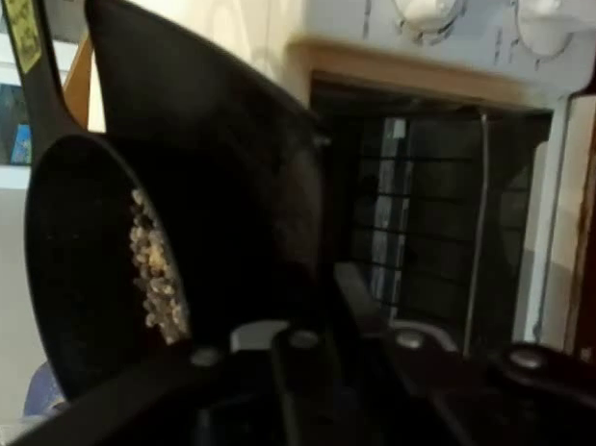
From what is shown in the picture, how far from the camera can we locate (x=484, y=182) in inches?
16.31

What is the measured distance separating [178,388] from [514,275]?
31.3 cm

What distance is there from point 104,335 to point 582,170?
0.851ft

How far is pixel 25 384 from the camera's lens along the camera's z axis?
1.937 meters

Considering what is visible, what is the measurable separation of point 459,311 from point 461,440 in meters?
0.332

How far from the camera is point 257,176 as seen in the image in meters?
0.164

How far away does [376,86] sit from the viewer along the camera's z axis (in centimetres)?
31.3

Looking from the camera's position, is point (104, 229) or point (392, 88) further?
point (392, 88)

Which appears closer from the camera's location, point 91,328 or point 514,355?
point 514,355

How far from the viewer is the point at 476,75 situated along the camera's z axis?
33.4 cm

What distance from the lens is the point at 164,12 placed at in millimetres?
351

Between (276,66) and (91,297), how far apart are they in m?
0.117

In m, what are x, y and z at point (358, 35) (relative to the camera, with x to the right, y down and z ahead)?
(0.023, -0.073, 0.284)

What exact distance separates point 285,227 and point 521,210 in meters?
0.260

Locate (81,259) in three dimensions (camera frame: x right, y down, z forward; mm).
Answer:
(-69, 11, 217)

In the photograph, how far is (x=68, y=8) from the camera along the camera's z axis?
2.074 metres

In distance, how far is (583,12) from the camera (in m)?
0.352

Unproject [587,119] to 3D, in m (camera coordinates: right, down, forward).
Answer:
(0.137, -0.050, 0.368)

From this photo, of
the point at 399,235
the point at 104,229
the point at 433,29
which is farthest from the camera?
the point at 399,235

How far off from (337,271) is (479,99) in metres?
0.215

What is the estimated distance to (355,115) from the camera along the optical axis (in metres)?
0.424

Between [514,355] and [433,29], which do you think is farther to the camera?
[433,29]

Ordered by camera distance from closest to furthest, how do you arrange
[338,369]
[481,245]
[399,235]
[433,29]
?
[338,369], [433,29], [481,245], [399,235]
